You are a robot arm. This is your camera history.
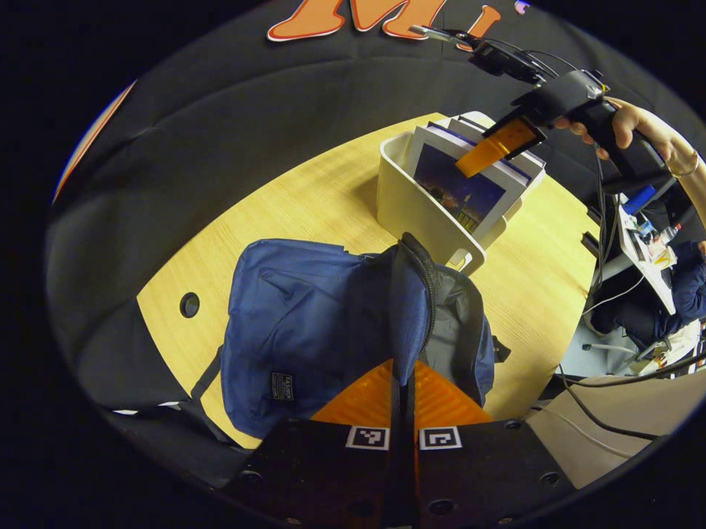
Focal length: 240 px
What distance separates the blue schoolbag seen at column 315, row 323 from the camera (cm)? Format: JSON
{"answer_cm": 28}

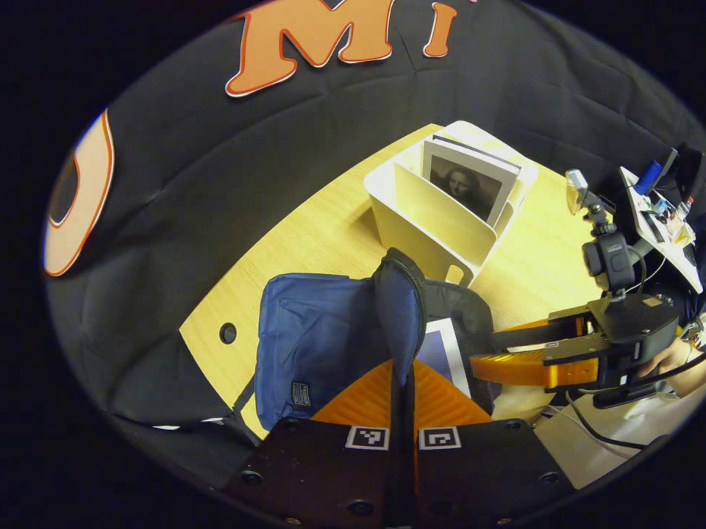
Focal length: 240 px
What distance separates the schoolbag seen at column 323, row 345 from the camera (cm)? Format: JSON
{"answer_cm": 33}

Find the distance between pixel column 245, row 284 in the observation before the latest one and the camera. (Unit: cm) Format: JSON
{"answer_cm": 28}

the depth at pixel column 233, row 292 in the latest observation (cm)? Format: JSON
{"answer_cm": 52}

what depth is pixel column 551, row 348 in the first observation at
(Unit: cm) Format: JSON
{"answer_cm": 32}

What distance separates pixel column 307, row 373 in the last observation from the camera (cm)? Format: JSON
{"answer_cm": 31}

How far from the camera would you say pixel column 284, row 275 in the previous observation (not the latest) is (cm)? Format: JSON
{"answer_cm": 30}

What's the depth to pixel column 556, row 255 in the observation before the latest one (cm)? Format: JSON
{"answer_cm": 41}

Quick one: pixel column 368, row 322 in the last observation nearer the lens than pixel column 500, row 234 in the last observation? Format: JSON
{"answer": true}

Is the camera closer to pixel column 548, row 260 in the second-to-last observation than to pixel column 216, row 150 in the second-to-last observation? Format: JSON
{"answer": false}

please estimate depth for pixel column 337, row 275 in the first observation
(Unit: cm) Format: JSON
{"answer_cm": 31}

